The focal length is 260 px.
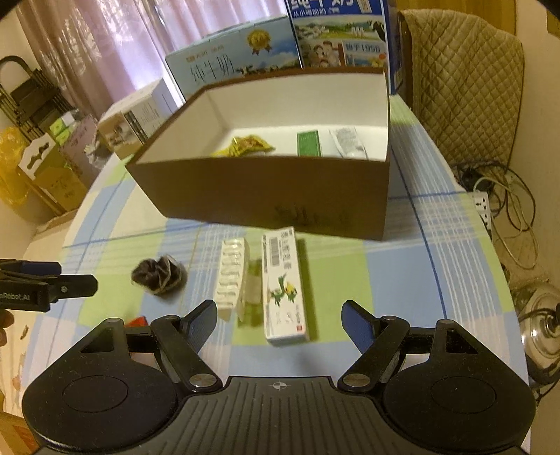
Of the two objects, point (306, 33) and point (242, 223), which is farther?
point (306, 33)

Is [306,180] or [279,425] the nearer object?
[279,425]

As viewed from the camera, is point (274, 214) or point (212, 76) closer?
point (274, 214)

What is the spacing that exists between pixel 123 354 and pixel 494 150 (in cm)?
97.2

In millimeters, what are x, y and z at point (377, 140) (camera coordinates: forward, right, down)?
(392, 162, -171)

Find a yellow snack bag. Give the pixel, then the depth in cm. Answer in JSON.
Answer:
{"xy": [247, 146], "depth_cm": 43.6}

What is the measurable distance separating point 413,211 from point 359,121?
211 millimetres

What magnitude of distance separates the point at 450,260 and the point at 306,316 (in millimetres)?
175

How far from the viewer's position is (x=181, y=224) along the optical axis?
0.393 metres

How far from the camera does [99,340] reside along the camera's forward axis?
0.223ft

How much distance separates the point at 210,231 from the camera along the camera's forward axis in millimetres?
367

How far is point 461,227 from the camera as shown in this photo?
0.268m

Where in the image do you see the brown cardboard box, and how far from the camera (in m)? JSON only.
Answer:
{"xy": [266, 196], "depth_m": 0.285}

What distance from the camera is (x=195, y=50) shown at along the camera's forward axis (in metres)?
0.421

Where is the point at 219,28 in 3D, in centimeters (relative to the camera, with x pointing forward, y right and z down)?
(106.0, -33.2, -118.6)

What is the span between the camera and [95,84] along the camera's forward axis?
119.8 cm

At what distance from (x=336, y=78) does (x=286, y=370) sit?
16.45 inches

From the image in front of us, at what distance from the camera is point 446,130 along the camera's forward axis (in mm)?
586

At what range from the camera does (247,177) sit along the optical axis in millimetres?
267

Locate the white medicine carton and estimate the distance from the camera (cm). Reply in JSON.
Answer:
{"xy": [284, 291], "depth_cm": 25.5}

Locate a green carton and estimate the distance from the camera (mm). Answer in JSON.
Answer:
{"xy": [309, 143], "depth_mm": 331}
